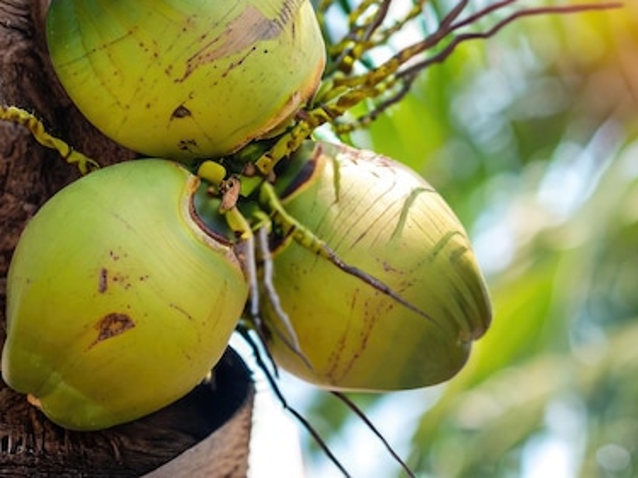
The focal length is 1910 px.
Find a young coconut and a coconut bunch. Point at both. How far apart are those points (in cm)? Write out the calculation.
Young coconut: pixel (182, 41), depth: about 135.2 cm
Coconut bunch: pixel (223, 198), depth: about 139.4 cm
Offset in the image plane: about 11.6 cm
Depth offset = 139.4 - 135.2 = 4.2 cm
Total distance = sqrt(offset in the image plane^2 + depth offset^2) = sqrt(11.6^2 + 4.2^2) = 12.3 cm
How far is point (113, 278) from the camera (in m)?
1.30
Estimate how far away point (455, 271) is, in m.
1.46
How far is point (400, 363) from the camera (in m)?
1.46
